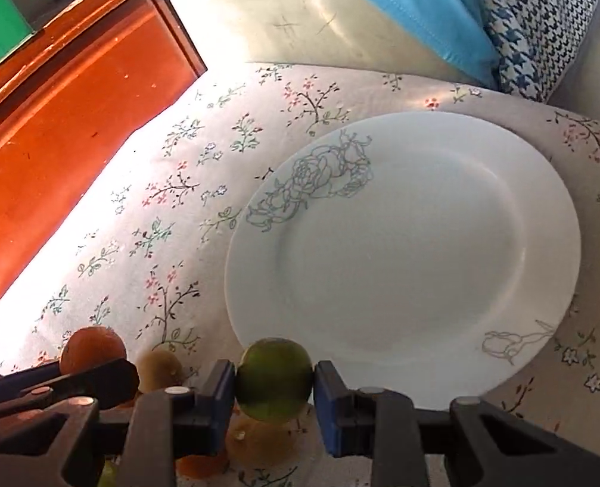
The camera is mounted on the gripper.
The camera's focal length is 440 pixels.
Prompt: If you stretched a string from the spot at pixel 160,73 straight to the green citrus fruit at 274,386, how long would it be? Tell me briefly.
Response: Roughly 16.8 inches.

Prompt: Which one is closer to the lens, the plate at 402,253 or the green citrus fruit at 274,386, in this image? Tell me briefly.
Response: The green citrus fruit is nearer.

Prompt: What's the distance to the spot at pixel 160,73 from the camera position? Tell me briefly.
Response: Around 18.0 inches.

Prompt: Is the gap between the camera and the spot at pixel 162,412 smaller than 5 inches?
Response: Yep

